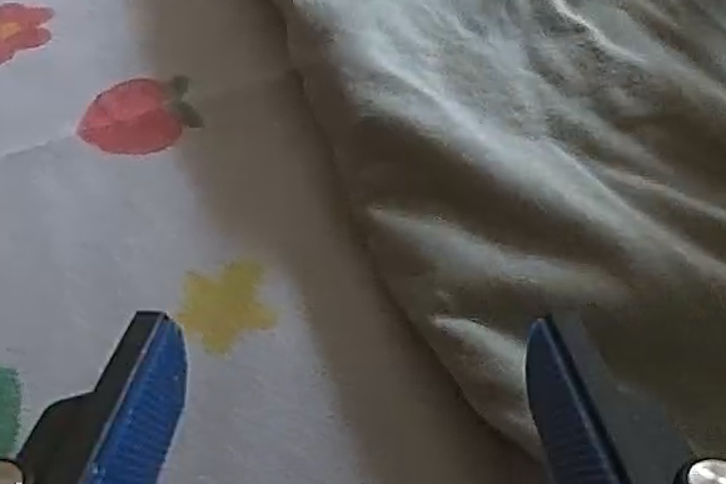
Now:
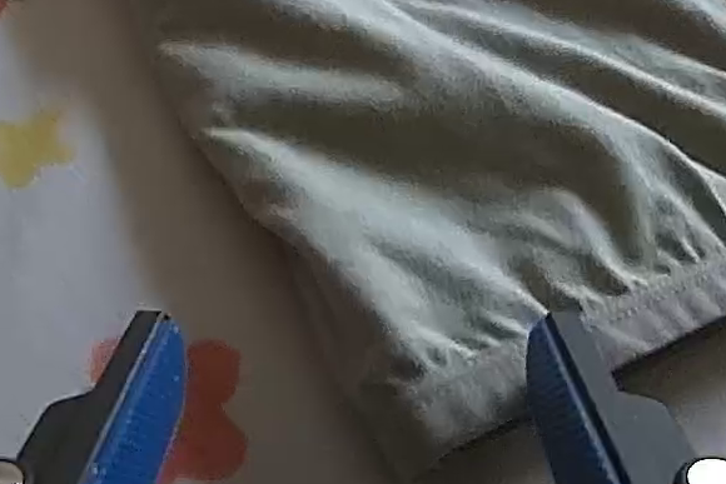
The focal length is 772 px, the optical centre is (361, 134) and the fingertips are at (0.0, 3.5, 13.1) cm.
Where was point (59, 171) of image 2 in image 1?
[262, 339]
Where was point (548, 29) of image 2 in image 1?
out of view
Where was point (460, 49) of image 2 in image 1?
[666, 235]
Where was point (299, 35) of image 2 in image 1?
[510, 207]
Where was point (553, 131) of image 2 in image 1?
out of view
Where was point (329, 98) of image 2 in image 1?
[541, 275]
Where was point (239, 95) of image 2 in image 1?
[458, 276]
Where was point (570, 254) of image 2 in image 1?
out of view
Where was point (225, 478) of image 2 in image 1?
out of view
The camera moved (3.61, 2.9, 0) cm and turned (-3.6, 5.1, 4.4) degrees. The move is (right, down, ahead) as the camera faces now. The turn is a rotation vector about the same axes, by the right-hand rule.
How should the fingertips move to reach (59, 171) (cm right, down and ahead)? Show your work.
Same point in image 1: (262, 339)
Lens distortion: too large to triangulate
Estimated depth ≈ 16.9 cm
Right of the camera ≈ -7.0 cm
Down from the camera ≈ 0.9 cm
From the fingertips = (right, down, depth) - fingertips = (-7.0, 0.9, 16.9) - (0.0, 3.5, 13.1) = (-7.0, -2.6, 3.8) cm
Between the fingers? no
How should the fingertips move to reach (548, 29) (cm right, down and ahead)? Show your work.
Same point in image 1: out of view, so can't triangulate
Estimated depth ≈ 20.4 cm
Right of the camera ≈ 5.1 cm
Down from the camera ≈ -2.9 cm
From the fingertips = (right, down, depth) - fingertips = (5.1, -2.9, 20.4) - (0.0, 3.5, 13.1) = (5.1, -6.4, 7.3) cm
Between the fingers? no
